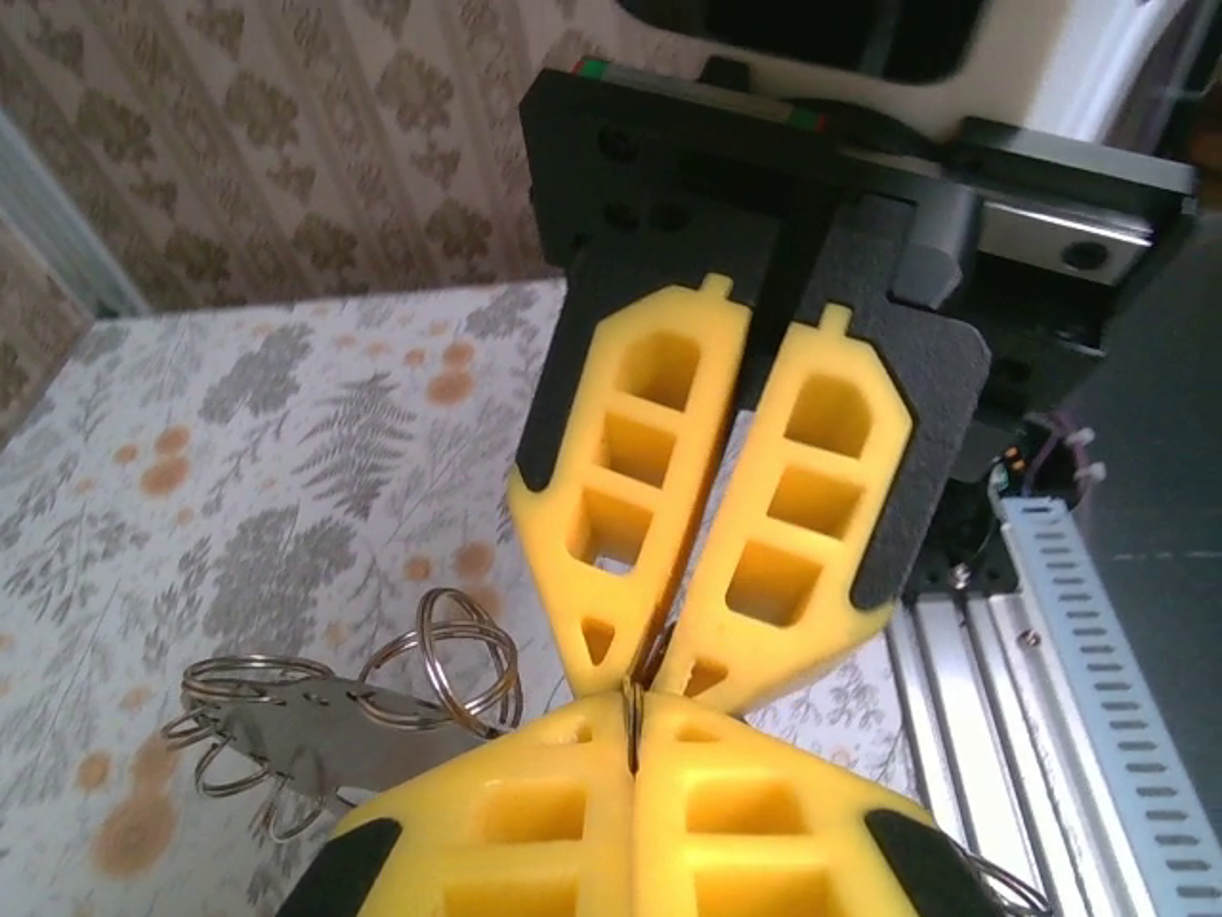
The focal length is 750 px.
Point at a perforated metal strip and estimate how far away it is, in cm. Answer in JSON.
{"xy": [1177, 851], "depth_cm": 35.1}
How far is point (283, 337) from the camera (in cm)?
69.8
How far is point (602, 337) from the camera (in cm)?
10.6
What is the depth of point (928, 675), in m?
0.424
